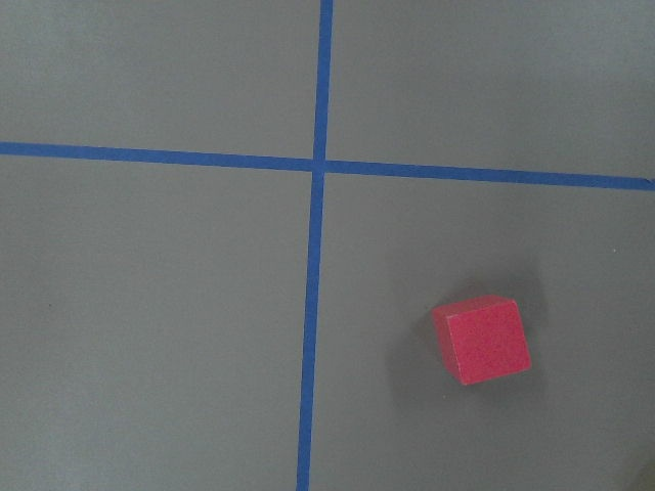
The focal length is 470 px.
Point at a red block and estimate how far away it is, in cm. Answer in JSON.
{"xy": [481, 337], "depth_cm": 33.0}
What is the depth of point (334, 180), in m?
0.38
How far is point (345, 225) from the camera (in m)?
0.38
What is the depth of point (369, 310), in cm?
38.0
